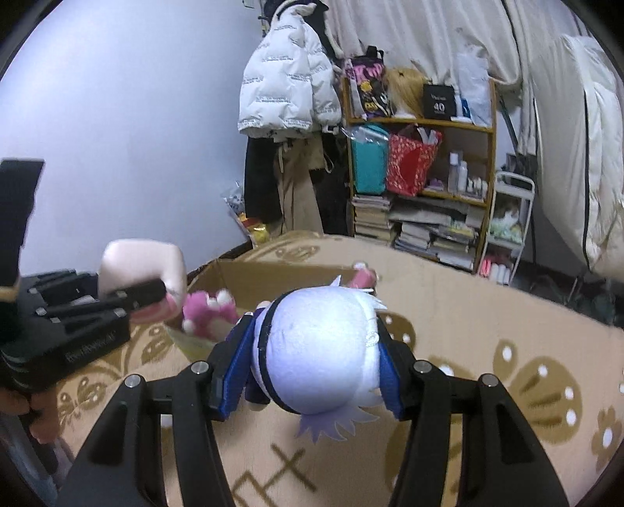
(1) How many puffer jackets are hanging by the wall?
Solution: Just one
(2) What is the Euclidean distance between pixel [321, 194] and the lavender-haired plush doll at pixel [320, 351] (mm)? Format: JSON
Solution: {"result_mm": 1186}
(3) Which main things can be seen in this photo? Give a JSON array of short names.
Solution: ["black gripper jaws", "plush with pale hair", "open cardboard box", "pink plush", "pale pink soft object", "patterned tablecloth", "puffer jacket", "wooden shelf", "red patterned bag", "teal bag", "white rolling cart"]
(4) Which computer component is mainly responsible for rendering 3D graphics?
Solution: The graphics card (GPU)
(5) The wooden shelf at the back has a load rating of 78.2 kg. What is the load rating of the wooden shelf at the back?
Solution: The wooden shelf is rated for a load of 78.2 kg.
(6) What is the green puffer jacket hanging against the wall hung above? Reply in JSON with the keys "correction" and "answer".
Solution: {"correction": "The puffer jacket is white, not green.", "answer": "It hangs above dark and beige clothes."}
